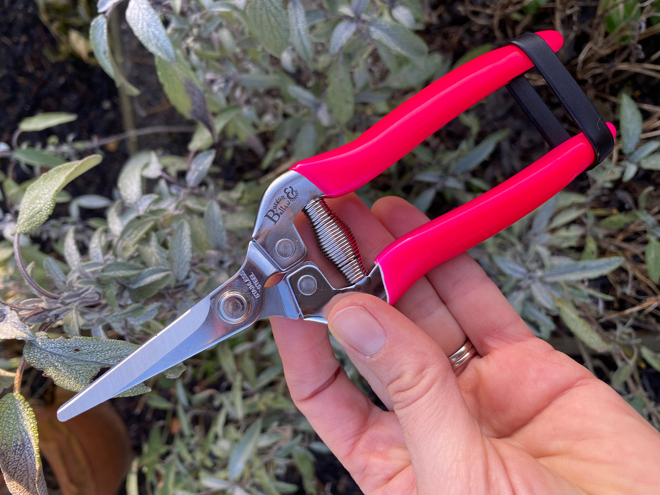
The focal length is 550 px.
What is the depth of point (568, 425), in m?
0.170
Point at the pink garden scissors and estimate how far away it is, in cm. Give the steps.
Position in the image: (351, 177)
Edges: (57, 415), (576, 86)
Apparent size = √((576 - 57)² + (415 - 86)²) = 614 px
Actual size ≈ 18.5 cm
Distance from the camera = focal length × actual size / apparent size = 550 × 18.5 / 614 = 16.6 cm
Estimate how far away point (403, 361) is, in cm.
15.2
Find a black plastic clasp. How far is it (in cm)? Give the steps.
Position in the image: (564, 96)
Edges: (513, 39), (604, 158)
Apparent size = √((604 - 513)² + (158 - 39)²) = 150 px
Actual size ≈ 4.5 cm
Distance from the camera = focal length × actual size / apparent size = 550 × 4.5 / 150 = 16.5 cm
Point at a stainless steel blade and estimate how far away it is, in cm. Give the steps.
Position in the image: (188, 334)
Edges: (59, 419), (275, 268)
Apparent size = √((275 - 59)² + (419 - 268)²) = 264 px
Actual size ≈ 7.6 cm
Distance from the camera = focal length × actual size / apparent size = 550 × 7.6 / 264 = 15.8 cm
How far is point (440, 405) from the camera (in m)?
0.150
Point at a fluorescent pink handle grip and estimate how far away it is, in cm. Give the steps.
Position in the image: (416, 120)
Edges: (314, 183), (558, 33)
Apparent size = √((558 - 314)² + (183 - 33)²) = 286 px
Actual size ≈ 8.5 cm
Distance from the camera = focal length × actual size / apparent size = 550 × 8.5 / 286 = 16.3 cm
